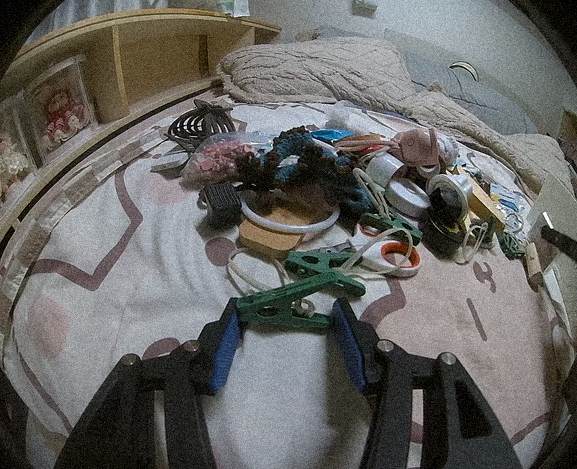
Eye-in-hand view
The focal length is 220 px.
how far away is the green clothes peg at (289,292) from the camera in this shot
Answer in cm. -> 11
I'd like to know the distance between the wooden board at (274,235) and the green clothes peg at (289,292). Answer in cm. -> 5
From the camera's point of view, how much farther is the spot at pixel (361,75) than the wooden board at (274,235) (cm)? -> 33
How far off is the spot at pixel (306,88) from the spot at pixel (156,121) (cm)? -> 35
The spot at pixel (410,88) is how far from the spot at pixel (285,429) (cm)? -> 89
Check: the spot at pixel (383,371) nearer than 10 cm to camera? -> Yes
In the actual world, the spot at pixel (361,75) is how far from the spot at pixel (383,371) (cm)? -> 71
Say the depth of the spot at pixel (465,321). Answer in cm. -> 12
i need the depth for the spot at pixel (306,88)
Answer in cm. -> 43
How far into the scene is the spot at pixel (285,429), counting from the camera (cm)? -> 8
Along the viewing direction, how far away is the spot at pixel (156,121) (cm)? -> 37
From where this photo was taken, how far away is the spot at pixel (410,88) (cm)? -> 53
